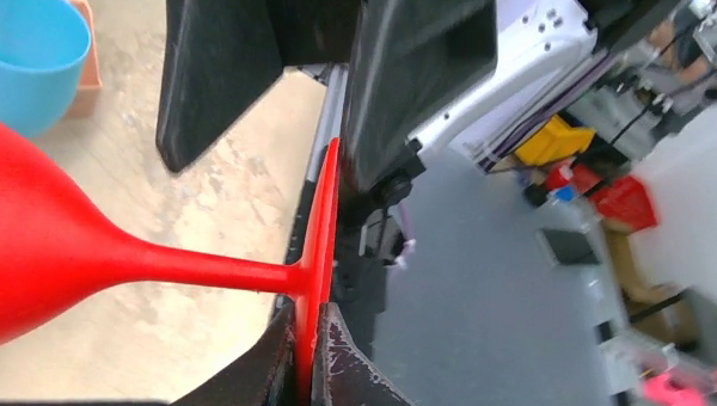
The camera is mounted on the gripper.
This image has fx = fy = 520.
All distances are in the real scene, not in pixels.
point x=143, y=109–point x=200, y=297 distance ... 8.9 inches
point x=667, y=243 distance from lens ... 110.3 inches
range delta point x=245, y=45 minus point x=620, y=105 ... -44.9 inches
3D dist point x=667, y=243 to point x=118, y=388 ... 120.0 inches
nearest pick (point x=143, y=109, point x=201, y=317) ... point x=201, y=317
